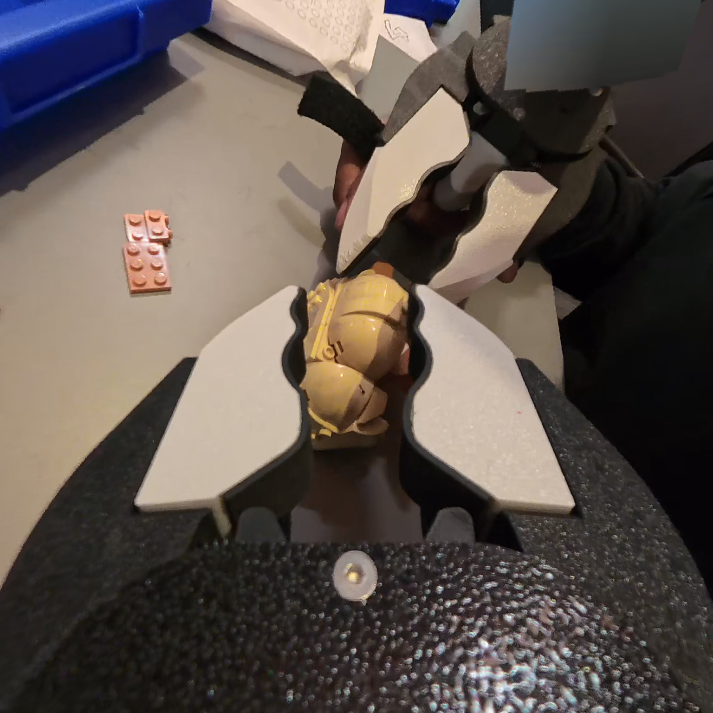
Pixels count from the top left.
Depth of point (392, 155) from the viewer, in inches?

5.9

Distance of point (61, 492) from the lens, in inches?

2.6

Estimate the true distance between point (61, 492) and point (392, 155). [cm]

15.2

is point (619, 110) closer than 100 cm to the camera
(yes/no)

Yes.

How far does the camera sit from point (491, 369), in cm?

8.9

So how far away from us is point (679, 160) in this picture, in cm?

57.1

